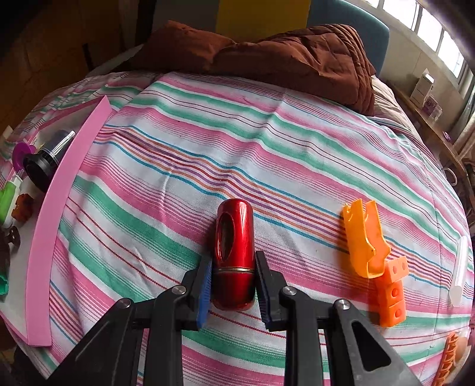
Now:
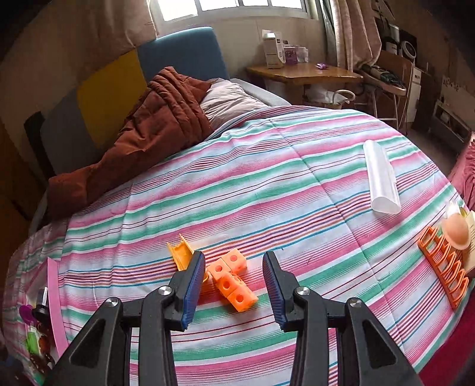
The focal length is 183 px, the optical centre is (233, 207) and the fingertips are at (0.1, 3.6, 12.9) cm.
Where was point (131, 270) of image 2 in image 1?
[266, 192]
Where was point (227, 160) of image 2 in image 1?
[393, 157]
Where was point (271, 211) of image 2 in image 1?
[416, 238]
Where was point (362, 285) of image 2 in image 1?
[425, 345]
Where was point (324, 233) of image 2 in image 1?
[431, 286]
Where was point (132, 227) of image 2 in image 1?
[281, 136]
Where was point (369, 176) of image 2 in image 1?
[456, 264]
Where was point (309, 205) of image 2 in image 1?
[432, 255]
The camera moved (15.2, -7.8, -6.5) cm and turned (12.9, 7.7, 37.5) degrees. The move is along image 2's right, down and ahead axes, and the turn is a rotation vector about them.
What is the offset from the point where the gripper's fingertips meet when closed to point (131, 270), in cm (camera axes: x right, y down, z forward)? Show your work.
Same point in image 1: (266, 192)
Lens distortion: too large to triangulate
Estimated depth ≈ 22.1 cm
Right of the camera ≈ -14.6 cm
Down from the camera ≈ 9.0 cm
Offset = (right, down, depth) − fingertips = (-14.6, 9.0, 22.1) − (0.1, 3.6, 12.9) = (-14.7, 5.4, 9.2) cm
If I closed now, would that point be between the fingertips? no
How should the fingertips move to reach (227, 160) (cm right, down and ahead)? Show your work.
Same point in image 1: (393, 157)
Lens distortion: too large to triangulate
Estimated depth ≈ 32.3 cm
Right of the camera ≈ -1.1 cm
Down from the camera ≈ -8.5 cm
Offset = (right, down, depth) − fingertips = (-1.1, -8.5, 32.3) − (0.1, 3.6, 12.9) = (-1.2, -12.1, 19.4) cm
If I closed now, would that point be between the fingertips? no
